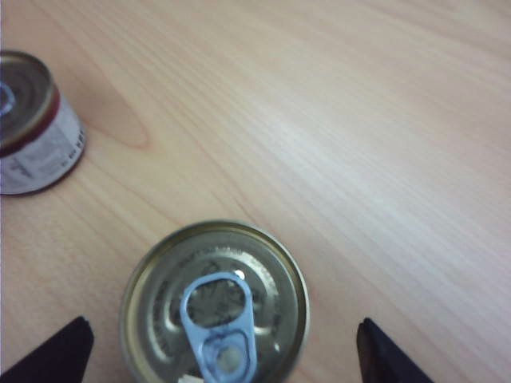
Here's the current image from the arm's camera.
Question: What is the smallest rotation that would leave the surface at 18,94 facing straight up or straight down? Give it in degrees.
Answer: approx. 6 deg

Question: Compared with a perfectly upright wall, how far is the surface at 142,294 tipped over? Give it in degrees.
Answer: approx. 89 deg

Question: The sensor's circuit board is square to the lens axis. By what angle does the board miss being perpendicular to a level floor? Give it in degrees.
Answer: approx. 62 deg

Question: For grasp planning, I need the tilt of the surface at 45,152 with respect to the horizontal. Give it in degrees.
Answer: approx. 90 deg

